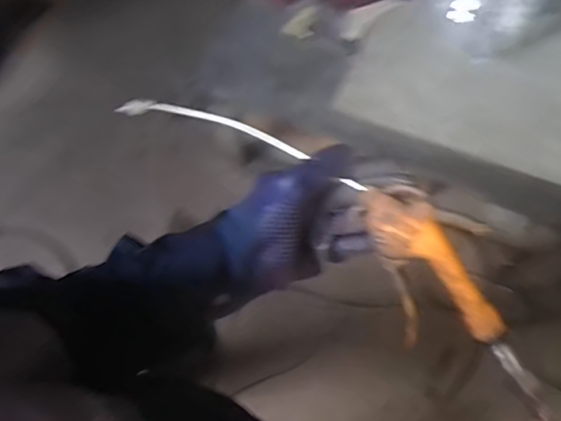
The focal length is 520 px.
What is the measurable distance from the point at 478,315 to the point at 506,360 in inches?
1.42

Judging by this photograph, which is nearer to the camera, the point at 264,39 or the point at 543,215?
the point at 543,215

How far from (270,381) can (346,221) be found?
1.129 metres

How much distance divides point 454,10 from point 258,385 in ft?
3.679

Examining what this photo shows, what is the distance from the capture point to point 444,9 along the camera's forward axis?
4.309ft

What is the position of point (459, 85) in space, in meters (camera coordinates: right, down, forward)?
(0.487, -0.339, 1.399)

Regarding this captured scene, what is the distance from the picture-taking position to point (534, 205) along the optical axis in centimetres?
129.6

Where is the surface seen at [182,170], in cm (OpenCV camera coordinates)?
(-41.2, -16.9, 217.1)

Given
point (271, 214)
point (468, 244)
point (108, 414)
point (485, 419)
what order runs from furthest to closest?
1. point (468, 244)
2. point (485, 419)
3. point (271, 214)
4. point (108, 414)

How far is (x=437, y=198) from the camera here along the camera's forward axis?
1477 millimetres

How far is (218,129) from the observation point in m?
2.058

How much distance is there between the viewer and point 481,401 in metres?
1.461

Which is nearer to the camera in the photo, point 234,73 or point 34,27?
point 234,73

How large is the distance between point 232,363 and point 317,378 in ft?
0.812

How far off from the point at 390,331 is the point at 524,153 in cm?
60.3

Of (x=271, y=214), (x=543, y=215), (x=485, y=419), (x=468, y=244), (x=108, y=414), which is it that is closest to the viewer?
(x=108, y=414)

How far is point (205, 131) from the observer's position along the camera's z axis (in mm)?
2079

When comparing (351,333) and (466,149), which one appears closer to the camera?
(466,149)

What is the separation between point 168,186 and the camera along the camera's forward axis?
2.192m

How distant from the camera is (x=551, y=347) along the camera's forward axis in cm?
150.1

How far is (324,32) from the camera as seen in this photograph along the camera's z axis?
147.1 cm

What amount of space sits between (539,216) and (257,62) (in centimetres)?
83.9

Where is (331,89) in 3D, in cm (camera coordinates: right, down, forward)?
(13.6, -32.1, 136.9)
